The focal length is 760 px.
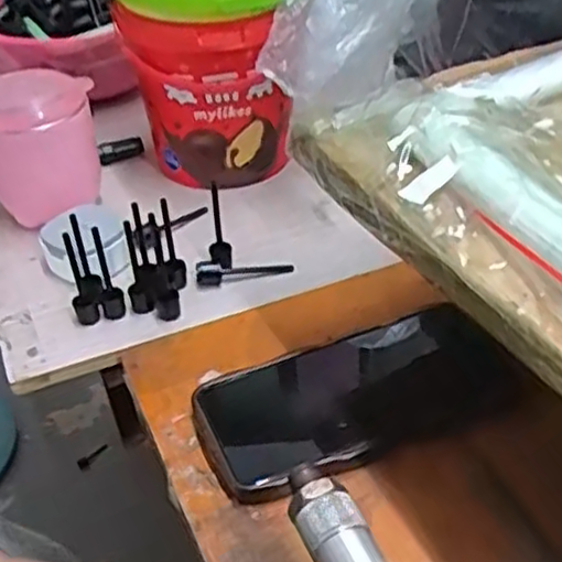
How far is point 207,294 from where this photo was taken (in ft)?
1.60

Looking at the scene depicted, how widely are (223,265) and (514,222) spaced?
24.9 centimetres

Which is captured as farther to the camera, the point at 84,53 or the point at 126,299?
the point at 84,53

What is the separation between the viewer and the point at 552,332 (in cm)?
24.9

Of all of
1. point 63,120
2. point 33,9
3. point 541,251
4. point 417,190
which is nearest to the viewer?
point 541,251

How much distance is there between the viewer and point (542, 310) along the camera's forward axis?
256 mm

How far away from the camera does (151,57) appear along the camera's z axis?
53.0cm

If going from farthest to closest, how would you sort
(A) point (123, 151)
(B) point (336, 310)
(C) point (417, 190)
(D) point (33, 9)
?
(D) point (33, 9) → (A) point (123, 151) → (B) point (336, 310) → (C) point (417, 190)

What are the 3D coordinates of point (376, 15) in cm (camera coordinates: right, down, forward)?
(6.3, -17.4, 52.5)

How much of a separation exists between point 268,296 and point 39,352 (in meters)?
0.14

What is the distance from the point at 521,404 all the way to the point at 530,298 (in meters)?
0.15

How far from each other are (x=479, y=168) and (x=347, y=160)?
0.208 feet

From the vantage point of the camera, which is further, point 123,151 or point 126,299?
point 123,151

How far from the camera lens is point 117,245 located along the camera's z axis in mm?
497

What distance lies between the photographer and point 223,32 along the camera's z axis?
50.5cm

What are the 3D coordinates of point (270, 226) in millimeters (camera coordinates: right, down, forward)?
(-8, -38, 550)

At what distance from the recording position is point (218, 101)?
21.12 inches

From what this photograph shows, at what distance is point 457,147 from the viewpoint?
12.47 inches

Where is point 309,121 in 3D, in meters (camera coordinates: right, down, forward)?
(0.013, -0.075, 0.373)

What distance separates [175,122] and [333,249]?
0.476 feet

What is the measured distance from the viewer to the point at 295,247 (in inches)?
20.82

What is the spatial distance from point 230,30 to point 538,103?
22.4 cm
